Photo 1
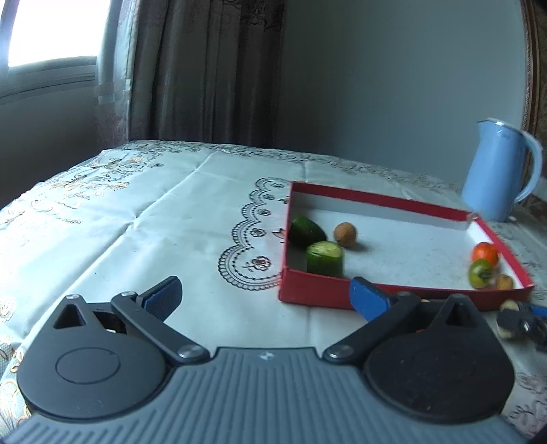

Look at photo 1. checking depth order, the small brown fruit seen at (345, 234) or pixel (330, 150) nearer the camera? The small brown fruit seen at (345, 234)
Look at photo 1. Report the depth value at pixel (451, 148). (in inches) About 36.3 inches
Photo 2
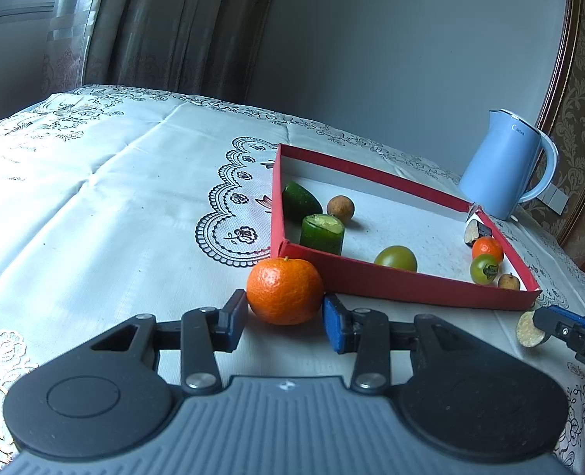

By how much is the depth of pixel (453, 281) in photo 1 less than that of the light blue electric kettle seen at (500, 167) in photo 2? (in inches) 10.3 inches
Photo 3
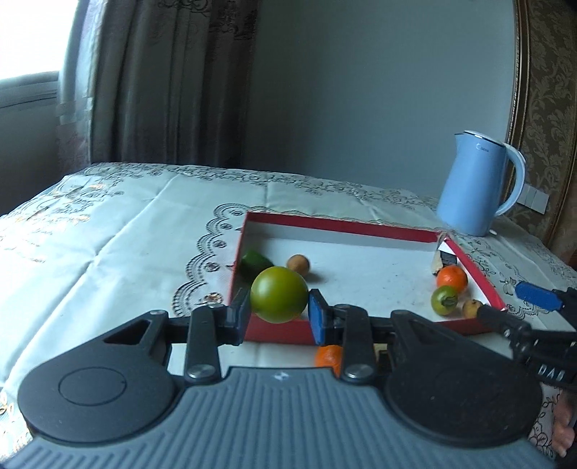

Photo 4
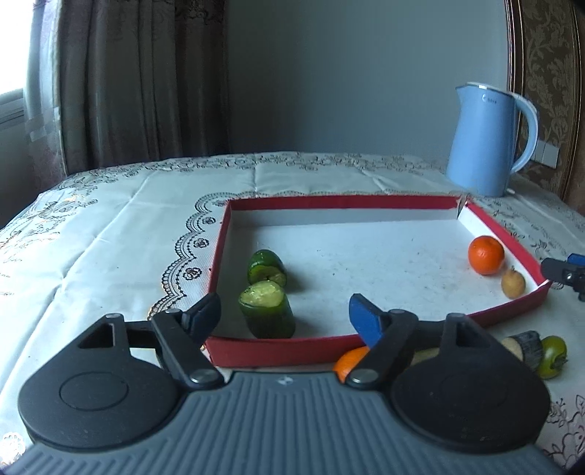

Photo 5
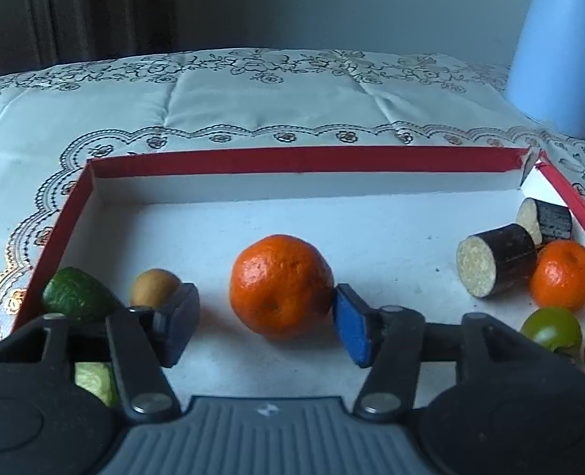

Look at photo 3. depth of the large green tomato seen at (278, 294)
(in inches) About 5.3 inches
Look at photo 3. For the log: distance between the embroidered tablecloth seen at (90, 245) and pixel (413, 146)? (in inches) About 47.8 inches
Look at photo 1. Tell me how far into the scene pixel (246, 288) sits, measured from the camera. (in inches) About 8.0 inches
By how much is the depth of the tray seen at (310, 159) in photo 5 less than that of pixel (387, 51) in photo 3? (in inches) 28.1 inches
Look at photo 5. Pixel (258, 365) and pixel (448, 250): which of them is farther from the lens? Pixel (448, 250)
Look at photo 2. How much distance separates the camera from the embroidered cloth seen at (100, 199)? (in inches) About 7.8 inches
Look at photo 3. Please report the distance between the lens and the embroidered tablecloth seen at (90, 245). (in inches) About 11.0 inches
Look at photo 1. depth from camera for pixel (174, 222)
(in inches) About 11.0 inches
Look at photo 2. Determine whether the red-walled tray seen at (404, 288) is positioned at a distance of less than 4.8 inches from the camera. No
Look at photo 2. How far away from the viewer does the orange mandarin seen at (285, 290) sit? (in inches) About 5.4 inches
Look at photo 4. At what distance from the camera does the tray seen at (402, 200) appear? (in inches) About 12.4 inches
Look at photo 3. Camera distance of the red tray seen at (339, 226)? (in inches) About 14.5 inches
